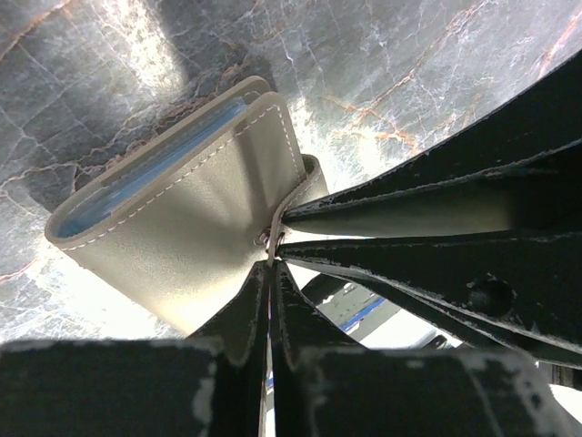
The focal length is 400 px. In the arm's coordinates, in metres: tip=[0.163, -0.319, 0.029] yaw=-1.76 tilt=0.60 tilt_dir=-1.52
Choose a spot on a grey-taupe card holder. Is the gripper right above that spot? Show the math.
Grey-taupe card holder: pixel (160, 225)
Spot straight below the gripper: (237, 231)
Error right in the image ≈ -0.034 m
Error up in the image ≈ 0.035 m
Image right, in the arm's axes = (cos(yaw), sin(yaw)) = (cos(-1.76), sin(-1.76)) = (-0.188, -0.982)
Image up, in the arm's axes = (-sin(yaw), cos(yaw)) = (0.982, -0.188)
Move = error right × image right + error up × image up = -0.034 × (-0.188, -0.982) + 0.035 × (0.982, -0.188) = (0.041, 0.027) m
Goal = tip + move = (0.163, -0.319) + (0.041, 0.027) = (0.204, -0.292) m
Distance to move = √(0.041² + 0.027²) = 0.049 m
Lined up (within 0.02 m)? 0.049 ≥ 0.02, so no
